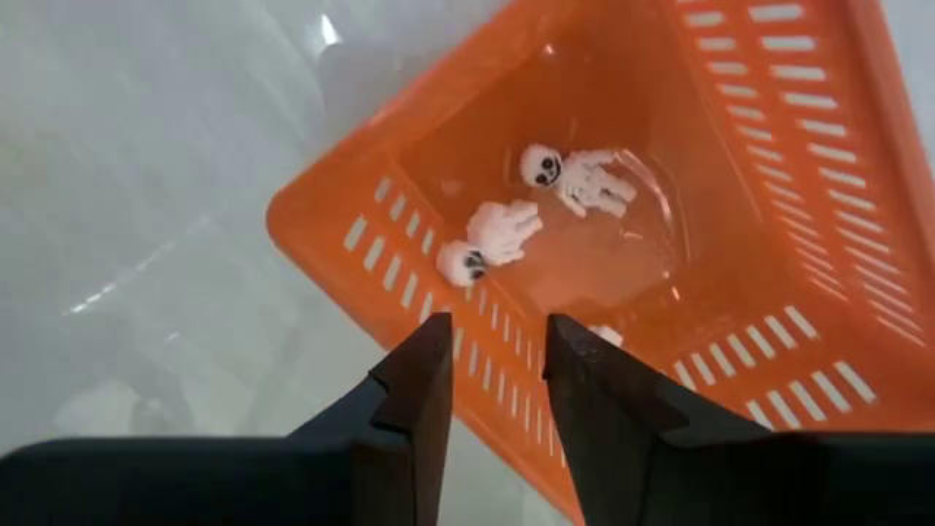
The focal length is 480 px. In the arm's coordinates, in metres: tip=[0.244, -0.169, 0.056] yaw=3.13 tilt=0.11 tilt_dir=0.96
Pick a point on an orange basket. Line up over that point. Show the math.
Orange basket: pixel (687, 219)
Spot straight below the gripper: (508, 262)
Gap right in the picture ≈ 0.059 m
Gap up in the picture ≈ 0.009 m
Picture right, in the arm's axes = (cos(yaw), sin(yaw)) = (cos(3.13), sin(3.13)) = (-1.000, 0.012)
Picture up, in the arm's axes = (-sin(yaw), cos(yaw)) = (-0.012, -1.000)
Move = gap right · picture right + gap up · picture up = 0.059 · (-1.000, 0.012) + 0.009 · (-0.012, -1.000) = (-0.059, -0.008) m
Goal = tip + move = (0.244, -0.169) + (-0.059, -0.008) = (0.185, -0.177) m
Length of the move = √((-0.059)² + (-0.008)²) = 0.060 m
Already lined up (within 0.02 m)? 0.060 ≥ 0.02, so no
